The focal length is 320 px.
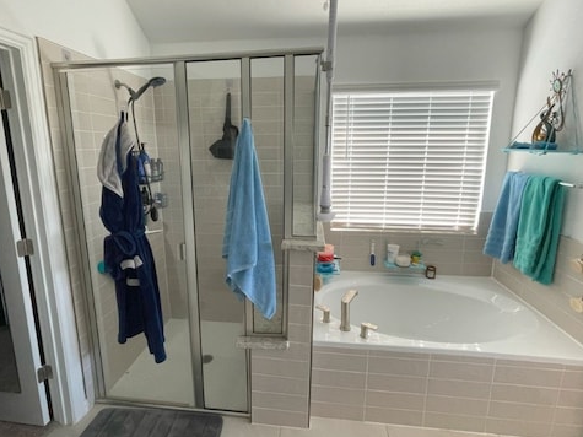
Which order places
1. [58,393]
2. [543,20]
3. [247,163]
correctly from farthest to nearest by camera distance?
[543,20]
[58,393]
[247,163]

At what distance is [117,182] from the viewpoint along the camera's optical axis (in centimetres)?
144

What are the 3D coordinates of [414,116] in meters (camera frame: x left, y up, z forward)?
(-0.91, 0.78, 2.45)

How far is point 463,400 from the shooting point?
175 centimetres

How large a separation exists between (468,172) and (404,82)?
84 cm

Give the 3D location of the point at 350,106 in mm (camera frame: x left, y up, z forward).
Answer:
(-444, 869, 2464)

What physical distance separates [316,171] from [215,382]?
4.52ft

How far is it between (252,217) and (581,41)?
6.54ft

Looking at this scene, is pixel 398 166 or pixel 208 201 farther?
pixel 398 166

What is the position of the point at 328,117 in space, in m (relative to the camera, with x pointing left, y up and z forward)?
(-0.19, 0.53, 1.66)

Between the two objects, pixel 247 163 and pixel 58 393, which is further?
pixel 58 393

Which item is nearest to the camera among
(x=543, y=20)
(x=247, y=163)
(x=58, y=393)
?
(x=247, y=163)

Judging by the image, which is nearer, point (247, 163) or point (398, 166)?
point (247, 163)

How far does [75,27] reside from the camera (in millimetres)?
1563

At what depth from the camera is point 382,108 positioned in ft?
8.05

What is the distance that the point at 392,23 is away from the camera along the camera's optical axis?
7.22ft

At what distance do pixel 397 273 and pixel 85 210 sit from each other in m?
2.22

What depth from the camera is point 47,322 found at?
1.55m

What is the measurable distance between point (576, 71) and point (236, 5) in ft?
6.62

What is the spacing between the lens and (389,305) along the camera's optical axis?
2557mm

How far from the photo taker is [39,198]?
141 centimetres

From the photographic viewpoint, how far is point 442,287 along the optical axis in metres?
2.51

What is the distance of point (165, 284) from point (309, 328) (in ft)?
2.79
